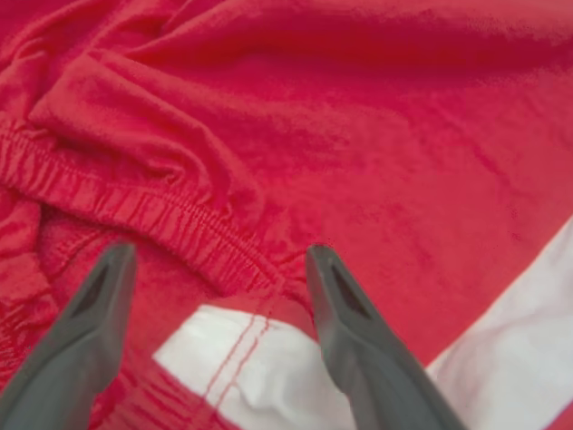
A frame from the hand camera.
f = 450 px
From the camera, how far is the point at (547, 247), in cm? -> 15 centimeters
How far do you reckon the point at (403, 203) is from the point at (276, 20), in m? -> 0.08 meters
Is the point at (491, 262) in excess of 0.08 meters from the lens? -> yes
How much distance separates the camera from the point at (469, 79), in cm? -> 19 centimeters
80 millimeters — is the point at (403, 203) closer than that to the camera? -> no
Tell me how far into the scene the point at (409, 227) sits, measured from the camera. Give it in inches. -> 6 inches
